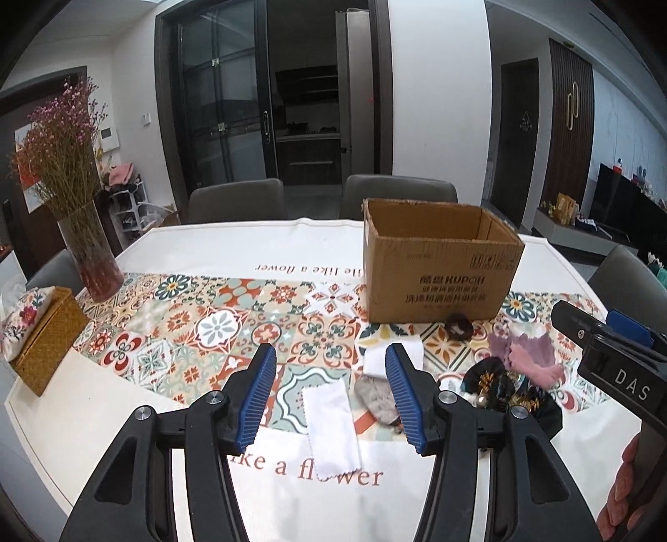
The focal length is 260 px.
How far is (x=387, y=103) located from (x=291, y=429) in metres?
1.486

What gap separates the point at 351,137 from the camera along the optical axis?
1484 mm

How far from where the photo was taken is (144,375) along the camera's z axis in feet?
1.029

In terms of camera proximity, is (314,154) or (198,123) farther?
(314,154)

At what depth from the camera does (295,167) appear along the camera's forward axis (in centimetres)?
323.2

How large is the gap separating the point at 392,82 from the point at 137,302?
4.888 ft

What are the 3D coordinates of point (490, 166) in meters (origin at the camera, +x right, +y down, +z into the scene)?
(2.259, -1.658, 2.837)

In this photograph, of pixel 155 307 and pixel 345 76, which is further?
pixel 345 76

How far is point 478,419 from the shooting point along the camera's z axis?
0.217 feet

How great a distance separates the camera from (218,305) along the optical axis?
1.469 ft

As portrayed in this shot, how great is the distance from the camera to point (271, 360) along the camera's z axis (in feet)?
0.364

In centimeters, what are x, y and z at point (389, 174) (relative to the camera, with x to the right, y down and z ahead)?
(34.5, -64.3, 138.1)

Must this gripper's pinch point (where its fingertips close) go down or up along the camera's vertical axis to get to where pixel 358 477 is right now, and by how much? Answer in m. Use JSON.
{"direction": "down", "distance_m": 0.171}

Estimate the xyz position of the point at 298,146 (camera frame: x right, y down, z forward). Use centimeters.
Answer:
(-42.9, -183.7, 308.3)

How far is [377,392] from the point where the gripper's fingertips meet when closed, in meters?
0.188

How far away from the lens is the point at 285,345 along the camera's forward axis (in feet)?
1.221

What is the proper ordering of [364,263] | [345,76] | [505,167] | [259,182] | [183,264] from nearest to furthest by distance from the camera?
[364,263] < [183,264] < [259,182] < [345,76] < [505,167]

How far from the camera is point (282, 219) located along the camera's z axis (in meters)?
0.786

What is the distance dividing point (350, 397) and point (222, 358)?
19.7 cm

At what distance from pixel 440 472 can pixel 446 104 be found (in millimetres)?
1578

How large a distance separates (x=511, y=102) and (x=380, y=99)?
8.488ft

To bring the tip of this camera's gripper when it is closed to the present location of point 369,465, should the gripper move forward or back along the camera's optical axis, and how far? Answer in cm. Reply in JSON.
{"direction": "forward", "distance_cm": 9.5}

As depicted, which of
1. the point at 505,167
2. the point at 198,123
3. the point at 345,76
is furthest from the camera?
the point at 505,167

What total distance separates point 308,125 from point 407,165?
250.9 cm

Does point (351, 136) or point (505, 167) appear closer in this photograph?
point (351, 136)

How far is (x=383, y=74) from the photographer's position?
1.022 metres

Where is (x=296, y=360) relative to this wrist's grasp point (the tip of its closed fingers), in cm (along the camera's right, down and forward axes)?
(-4.8, 7.3, 21.7)
